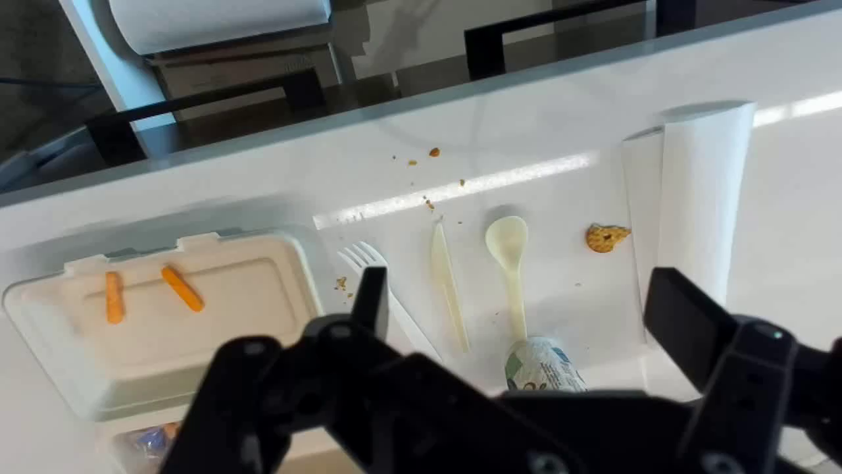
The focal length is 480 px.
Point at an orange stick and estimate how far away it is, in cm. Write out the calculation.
Position in the image: (171, 275)
Edges: (163, 268), (201, 309)
Size in pixels = √((201 - 163)² + (309 - 268)²) = 56 px
Physical size ≈ 4.5 cm
Distance = focal length · physical size / size in pixels = 480 · 4.5 / 56 = 38.6 cm
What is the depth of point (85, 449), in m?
0.48
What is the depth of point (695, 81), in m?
0.36
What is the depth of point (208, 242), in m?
0.36
